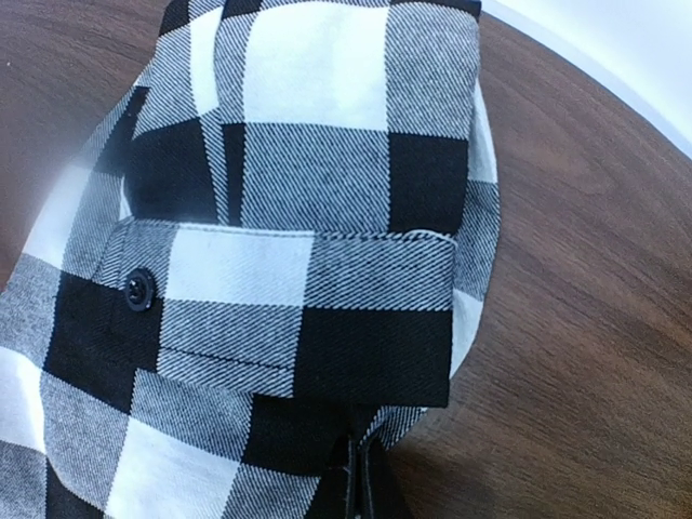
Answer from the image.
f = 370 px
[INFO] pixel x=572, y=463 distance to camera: 0.09 metres
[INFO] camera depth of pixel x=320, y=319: 0.09 metres
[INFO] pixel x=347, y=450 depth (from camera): 0.08 metres
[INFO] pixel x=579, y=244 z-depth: 0.11 metres
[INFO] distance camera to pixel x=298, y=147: 0.09 metres
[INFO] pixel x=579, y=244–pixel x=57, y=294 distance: 0.18 metres
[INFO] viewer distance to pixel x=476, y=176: 0.10 metres
